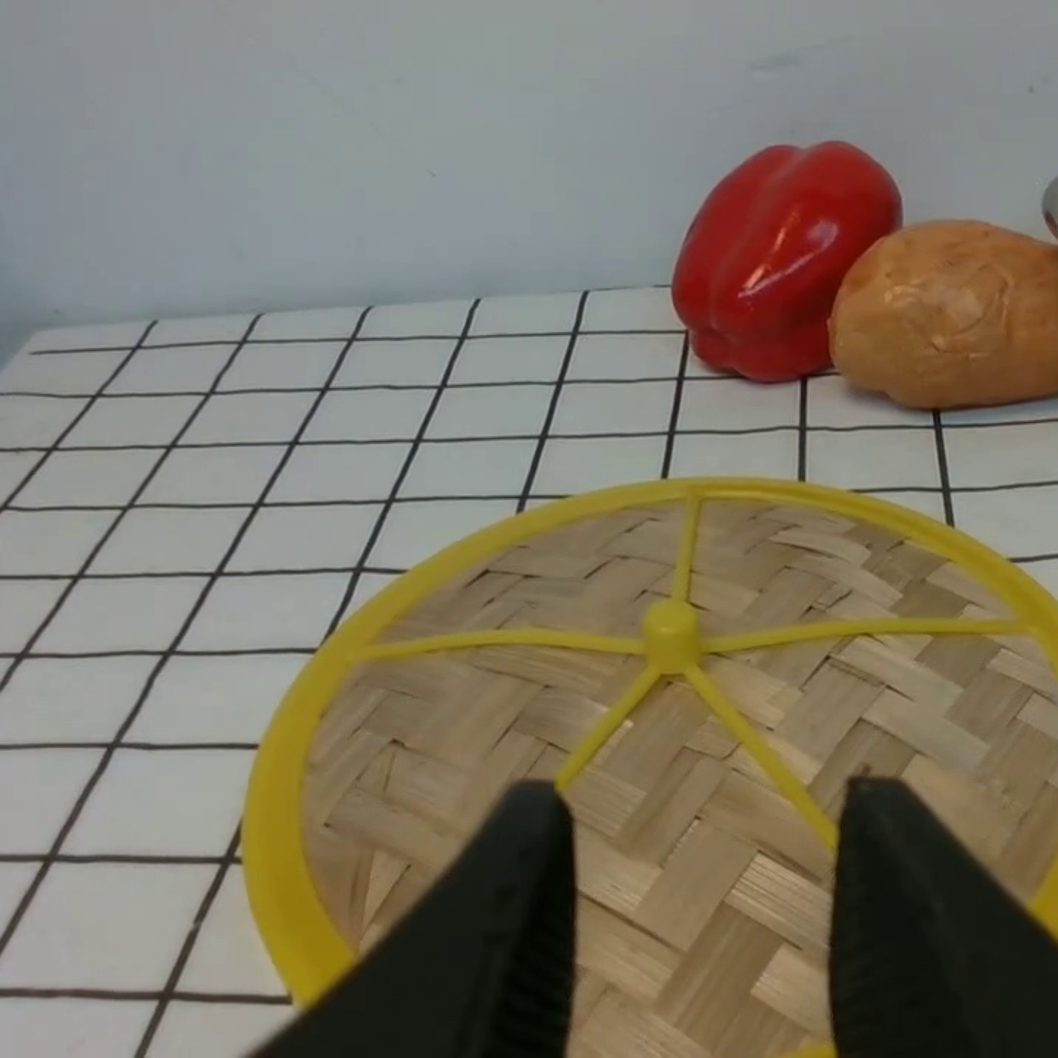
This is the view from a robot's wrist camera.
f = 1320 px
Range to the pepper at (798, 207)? 17.9 inches.
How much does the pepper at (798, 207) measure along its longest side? 3.5 inches.
